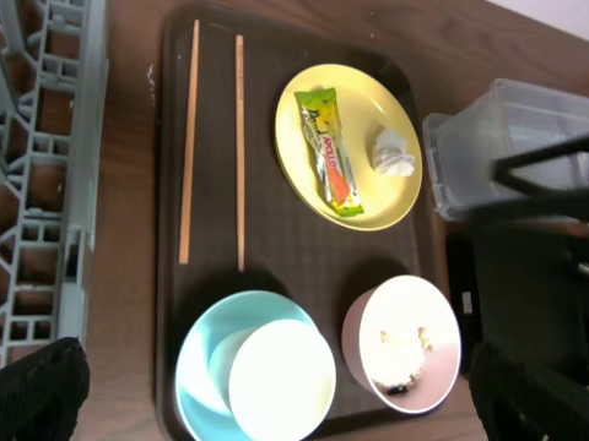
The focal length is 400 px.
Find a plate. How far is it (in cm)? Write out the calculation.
Position in the image: (372, 112)
Edges: (348, 67), (348, 227)
Apparent span = 227 - 67 = 160 px
True span ~ 17.9 cm
Depth = focal length * true span / apparent span = 400 * 17.9 / 160 = 44.7 cm
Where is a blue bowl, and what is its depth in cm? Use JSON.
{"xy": [252, 308], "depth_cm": 30.3}
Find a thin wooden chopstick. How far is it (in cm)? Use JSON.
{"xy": [194, 50], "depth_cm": 38.0}
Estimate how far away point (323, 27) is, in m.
0.465
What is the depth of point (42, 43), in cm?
30.7
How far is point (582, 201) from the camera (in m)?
0.183
